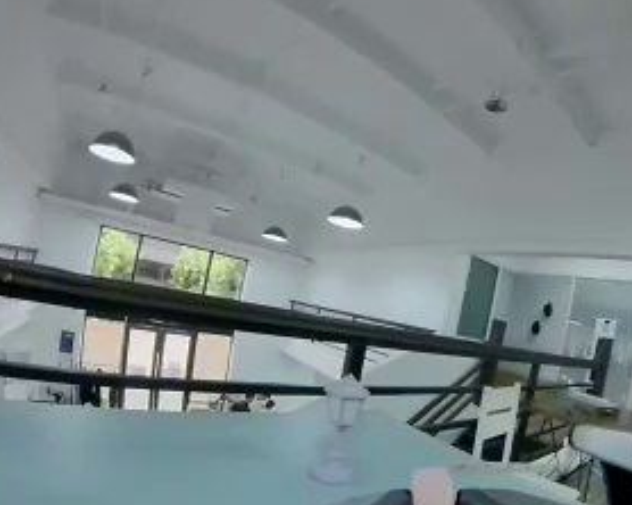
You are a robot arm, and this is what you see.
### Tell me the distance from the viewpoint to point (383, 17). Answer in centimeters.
About 309 cm.

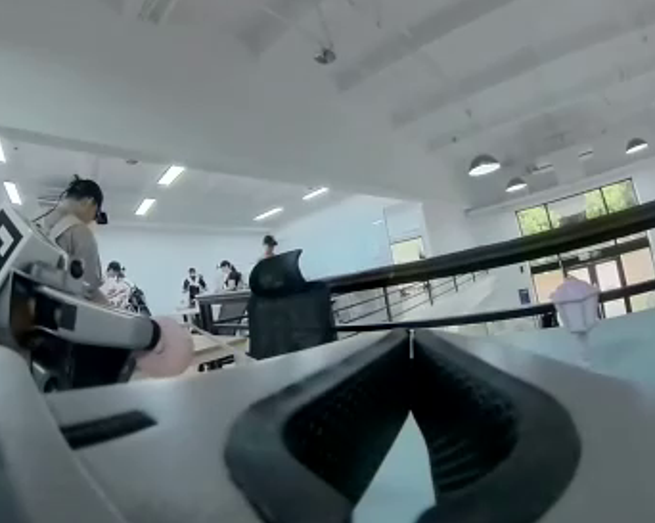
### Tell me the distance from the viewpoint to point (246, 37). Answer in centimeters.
About 267 cm.

